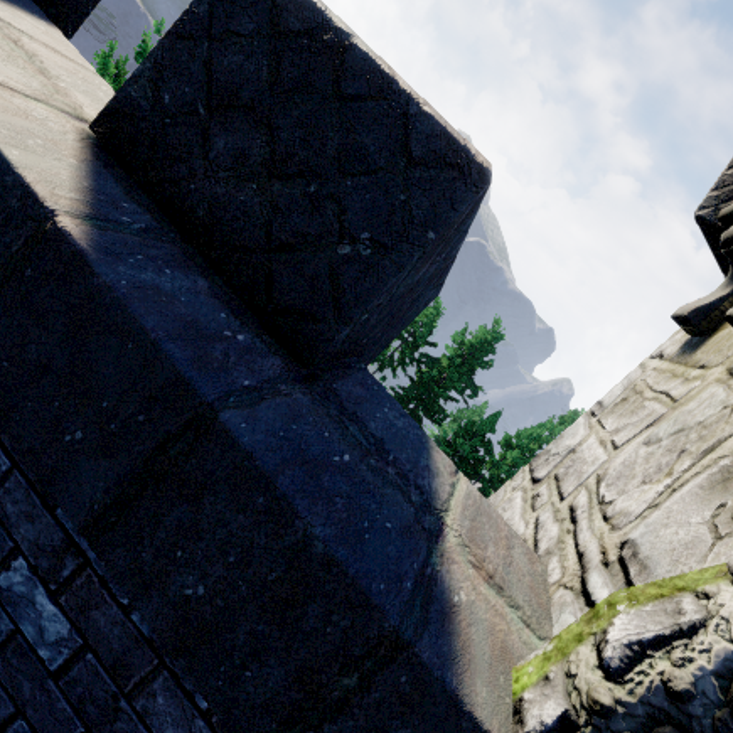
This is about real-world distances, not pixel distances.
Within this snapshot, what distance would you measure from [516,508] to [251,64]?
9.73ft

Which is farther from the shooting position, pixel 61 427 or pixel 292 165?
pixel 292 165

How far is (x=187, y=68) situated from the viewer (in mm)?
2028

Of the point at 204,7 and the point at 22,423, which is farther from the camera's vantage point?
the point at 204,7

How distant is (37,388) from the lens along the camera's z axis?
1549 millimetres

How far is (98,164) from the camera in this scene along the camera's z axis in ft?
6.45

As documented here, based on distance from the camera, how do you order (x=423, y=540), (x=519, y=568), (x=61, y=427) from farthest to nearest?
1. (x=519, y=568)
2. (x=423, y=540)
3. (x=61, y=427)

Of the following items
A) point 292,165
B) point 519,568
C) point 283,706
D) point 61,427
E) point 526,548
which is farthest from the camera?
point 526,548

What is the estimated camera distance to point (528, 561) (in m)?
2.31

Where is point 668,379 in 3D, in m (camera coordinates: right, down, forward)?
(1.82, 0.07, 3.15)

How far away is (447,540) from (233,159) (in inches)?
62.3

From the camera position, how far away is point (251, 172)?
1.99 metres

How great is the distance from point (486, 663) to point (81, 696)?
1.07 metres

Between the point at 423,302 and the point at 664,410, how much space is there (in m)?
1.40

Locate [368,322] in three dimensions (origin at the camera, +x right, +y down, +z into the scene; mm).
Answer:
(13, -188, 2199)

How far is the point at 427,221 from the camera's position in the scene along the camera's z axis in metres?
1.83

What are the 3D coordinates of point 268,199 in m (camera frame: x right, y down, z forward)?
(-0.36, -0.63, 1.98)

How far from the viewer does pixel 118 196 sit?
6.21 feet

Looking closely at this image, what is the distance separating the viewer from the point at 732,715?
1109 millimetres

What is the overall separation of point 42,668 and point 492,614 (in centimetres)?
126

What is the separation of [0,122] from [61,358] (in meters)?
0.77

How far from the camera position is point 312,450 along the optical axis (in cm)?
161

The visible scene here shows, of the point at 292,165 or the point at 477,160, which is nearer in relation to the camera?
the point at 477,160
